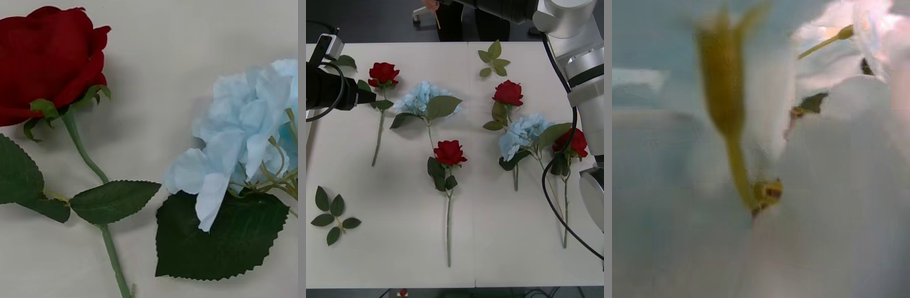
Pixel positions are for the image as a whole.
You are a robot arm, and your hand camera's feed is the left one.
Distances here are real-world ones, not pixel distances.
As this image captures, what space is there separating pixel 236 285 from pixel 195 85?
16.2cm

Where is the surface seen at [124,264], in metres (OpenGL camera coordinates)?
(-0.017, -0.084, -0.269)

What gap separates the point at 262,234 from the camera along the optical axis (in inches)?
9.18

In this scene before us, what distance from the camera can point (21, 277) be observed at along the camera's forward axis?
0.255 metres

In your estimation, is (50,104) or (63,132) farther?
(63,132)

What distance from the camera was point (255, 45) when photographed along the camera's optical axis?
0.328 metres

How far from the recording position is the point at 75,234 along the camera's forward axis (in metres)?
0.267

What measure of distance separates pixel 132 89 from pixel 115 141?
44 millimetres

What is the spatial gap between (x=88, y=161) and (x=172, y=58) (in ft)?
0.373

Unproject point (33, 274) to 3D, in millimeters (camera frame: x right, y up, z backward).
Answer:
(-79, -86, -257)

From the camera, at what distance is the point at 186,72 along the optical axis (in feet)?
1.018

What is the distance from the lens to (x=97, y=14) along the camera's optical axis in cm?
30.6

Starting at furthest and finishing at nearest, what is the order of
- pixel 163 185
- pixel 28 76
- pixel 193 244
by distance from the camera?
pixel 163 185
pixel 193 244
pixel 28 76

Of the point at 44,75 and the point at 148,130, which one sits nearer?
the point at 44,75

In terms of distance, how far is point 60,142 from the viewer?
10.98 inches

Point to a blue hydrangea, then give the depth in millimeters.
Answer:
[264,125], 225 millimeters

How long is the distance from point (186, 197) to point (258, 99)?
9.0cm

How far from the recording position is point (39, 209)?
25.0cm
